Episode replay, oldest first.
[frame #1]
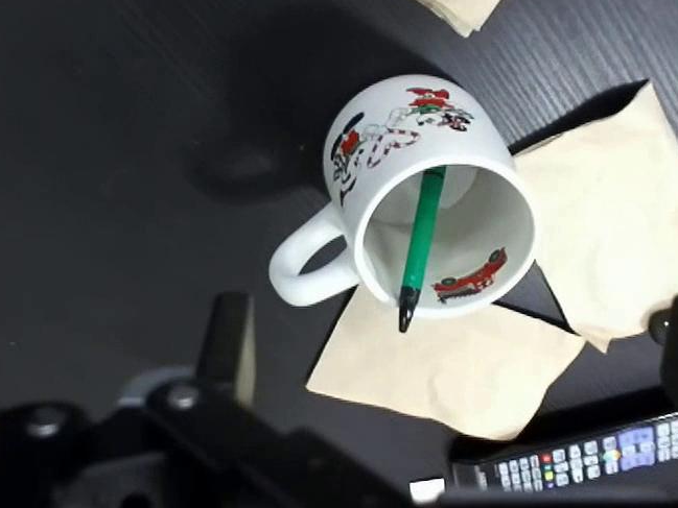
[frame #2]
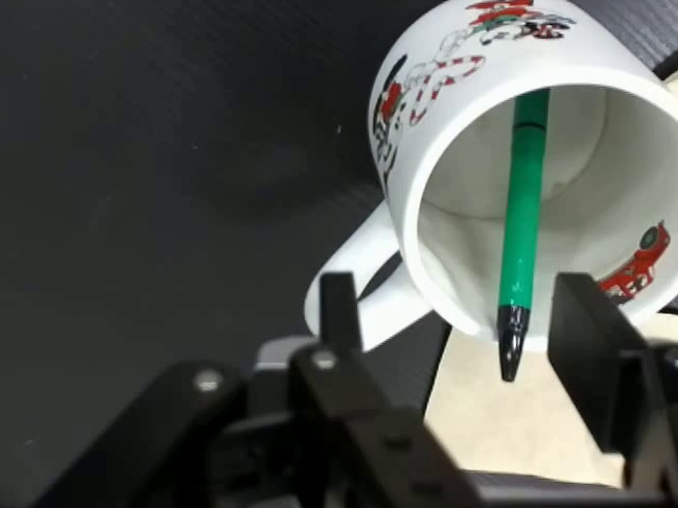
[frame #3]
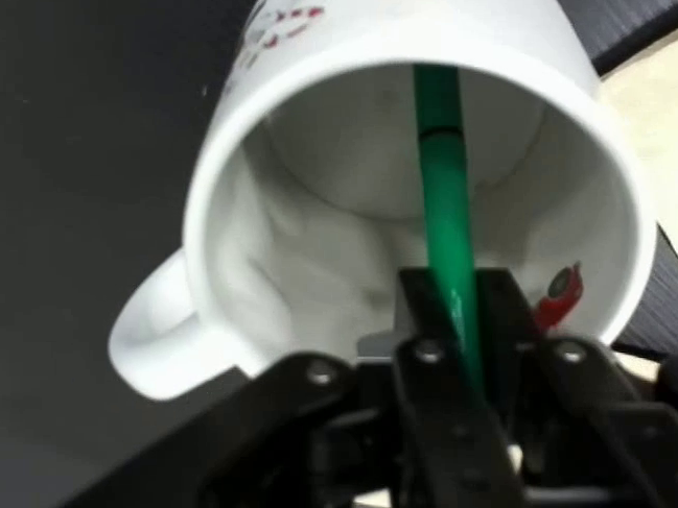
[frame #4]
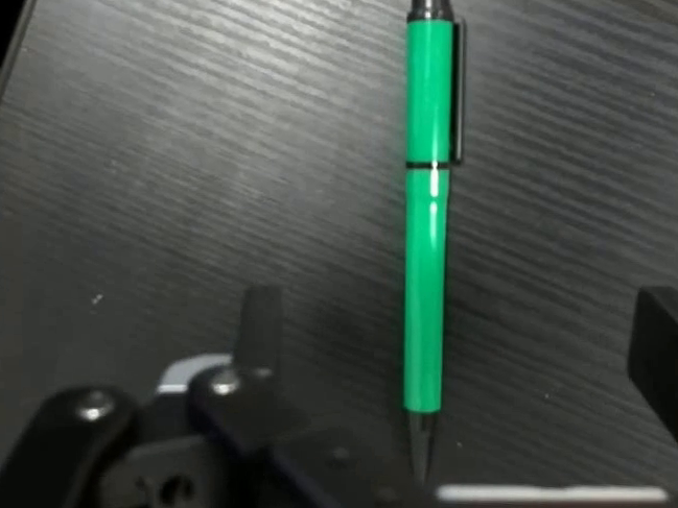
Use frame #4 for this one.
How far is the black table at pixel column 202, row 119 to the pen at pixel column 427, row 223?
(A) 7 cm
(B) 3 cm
(A) 7 cm

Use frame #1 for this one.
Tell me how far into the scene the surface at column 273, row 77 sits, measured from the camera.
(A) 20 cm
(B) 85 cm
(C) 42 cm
(C) 42 cm

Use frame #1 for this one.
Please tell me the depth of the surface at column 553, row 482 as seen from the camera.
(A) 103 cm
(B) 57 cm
(B) 57 cm

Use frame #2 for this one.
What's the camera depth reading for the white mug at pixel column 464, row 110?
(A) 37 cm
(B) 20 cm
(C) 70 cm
(B) 20 cm

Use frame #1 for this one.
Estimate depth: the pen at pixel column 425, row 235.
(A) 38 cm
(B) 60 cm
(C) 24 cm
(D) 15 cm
(A) 38 cm

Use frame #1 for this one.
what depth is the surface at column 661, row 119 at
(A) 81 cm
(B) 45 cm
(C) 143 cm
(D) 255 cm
(B) 45 cm

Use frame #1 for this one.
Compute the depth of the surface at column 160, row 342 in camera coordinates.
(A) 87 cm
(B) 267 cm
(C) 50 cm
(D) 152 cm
(C) 50 cm

